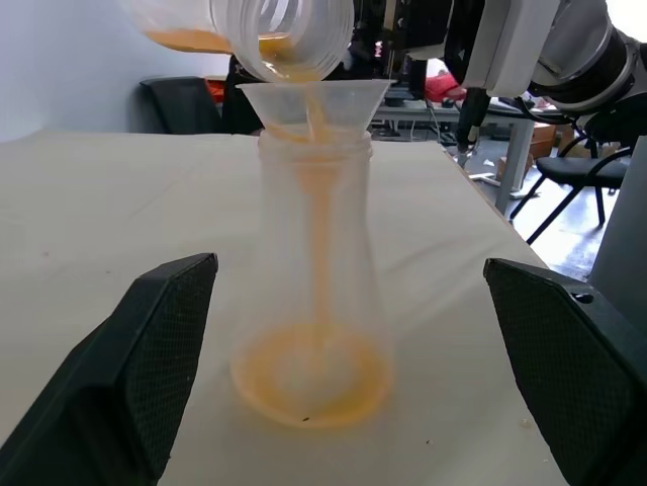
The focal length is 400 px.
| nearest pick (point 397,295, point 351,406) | point 351,406 |
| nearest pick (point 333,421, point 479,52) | point 479,52 |
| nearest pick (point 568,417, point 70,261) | point 568,417 |
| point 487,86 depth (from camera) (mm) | 153 |
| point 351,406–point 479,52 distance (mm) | 164 |
